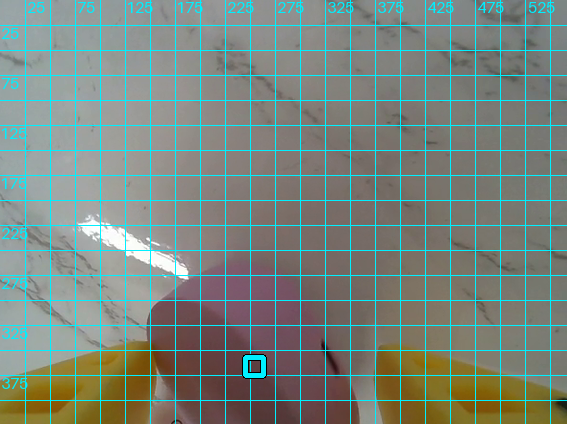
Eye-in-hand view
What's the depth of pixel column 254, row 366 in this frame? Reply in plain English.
Roughly 3 in from the viewpoint.

